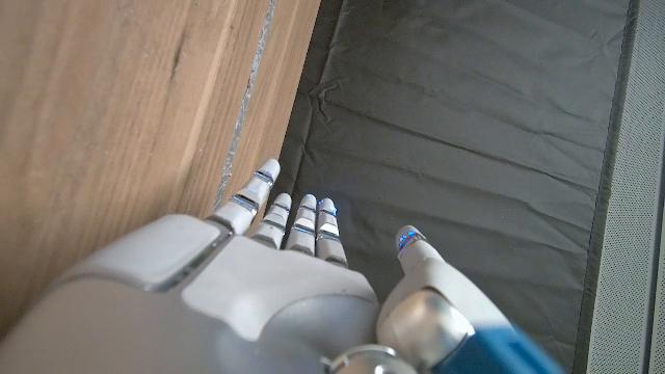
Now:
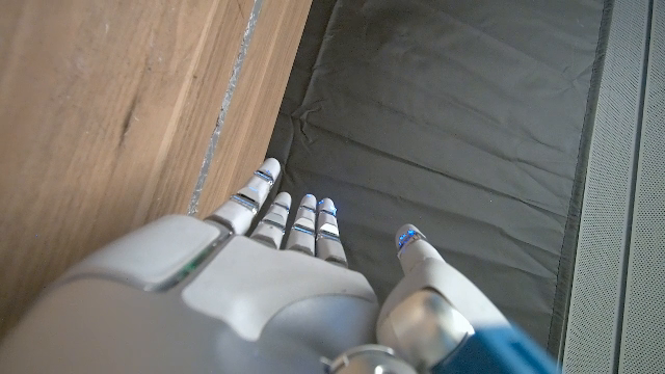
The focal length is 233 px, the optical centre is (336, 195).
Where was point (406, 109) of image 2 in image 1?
[425, 84]
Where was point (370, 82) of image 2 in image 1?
[387, 57]
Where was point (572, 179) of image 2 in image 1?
[602, 150]
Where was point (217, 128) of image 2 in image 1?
[248, 90]
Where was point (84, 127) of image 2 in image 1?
[144, 49]
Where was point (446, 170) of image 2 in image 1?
[468, 145]
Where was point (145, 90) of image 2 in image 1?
[192, 27]
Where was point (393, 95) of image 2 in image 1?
[411, 69]
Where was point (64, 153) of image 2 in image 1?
[128, 72]
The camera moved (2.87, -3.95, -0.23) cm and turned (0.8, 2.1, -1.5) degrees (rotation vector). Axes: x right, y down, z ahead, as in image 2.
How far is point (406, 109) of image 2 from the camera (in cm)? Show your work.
Match in image 1: (425, 84)
Lens distortion: small, but non-square pixels can throw off triangulation
Depth ≈ 58.9 cm
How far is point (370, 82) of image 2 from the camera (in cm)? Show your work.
Match in image 1: (387, 57)
Lens distortion: small, but non-square pixels can throw off triangulation
Depth ≈ 58.2 cm
